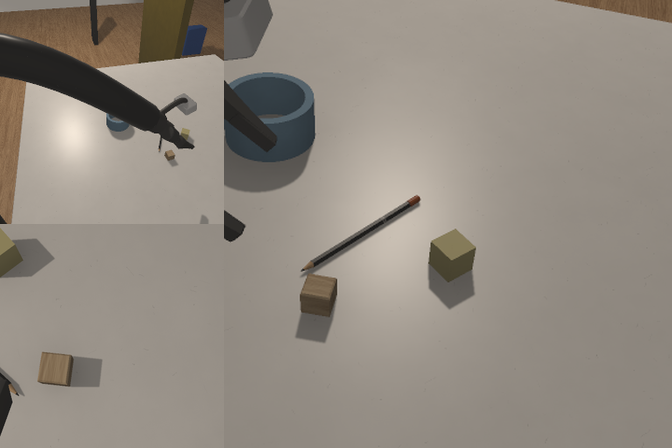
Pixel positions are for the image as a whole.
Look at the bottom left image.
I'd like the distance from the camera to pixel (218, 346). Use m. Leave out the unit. 0.272
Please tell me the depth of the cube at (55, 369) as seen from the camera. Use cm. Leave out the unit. 23.7
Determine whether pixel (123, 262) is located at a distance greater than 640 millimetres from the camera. no
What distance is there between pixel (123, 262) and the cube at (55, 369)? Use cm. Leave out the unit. 12.5
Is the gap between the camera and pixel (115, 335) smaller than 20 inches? yes
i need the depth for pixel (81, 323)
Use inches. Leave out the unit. 10.7
